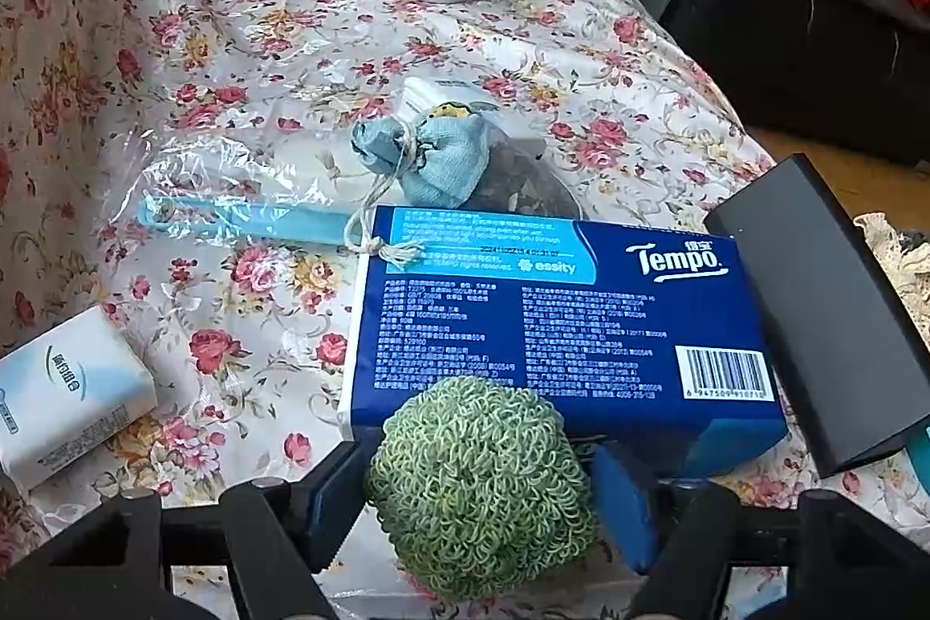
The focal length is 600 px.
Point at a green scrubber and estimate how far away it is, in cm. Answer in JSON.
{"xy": [478, 481], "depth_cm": 12.9}
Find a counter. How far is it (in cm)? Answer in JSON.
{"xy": [286, 32], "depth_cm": 39.3}
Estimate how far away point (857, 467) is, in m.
0.243
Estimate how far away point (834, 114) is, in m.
1.035
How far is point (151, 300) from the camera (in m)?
0.245
